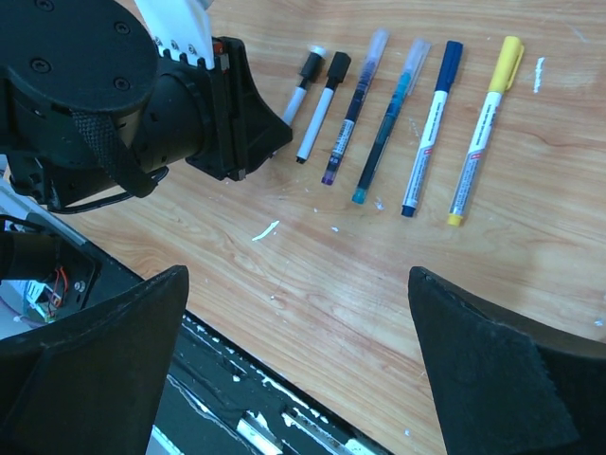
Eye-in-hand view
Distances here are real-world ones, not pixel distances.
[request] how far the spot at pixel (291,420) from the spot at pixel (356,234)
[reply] 6.6 inches
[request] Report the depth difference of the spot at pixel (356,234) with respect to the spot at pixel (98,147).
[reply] 5.8 inches
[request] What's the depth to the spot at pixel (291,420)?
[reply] 12.4 inches
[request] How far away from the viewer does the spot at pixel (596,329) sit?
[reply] 8.8 inches
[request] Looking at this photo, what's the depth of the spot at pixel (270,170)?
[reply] 14.1 inches
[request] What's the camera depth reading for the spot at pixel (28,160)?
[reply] 7.6 inches
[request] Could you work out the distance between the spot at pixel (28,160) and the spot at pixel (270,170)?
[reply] 8.0 inches
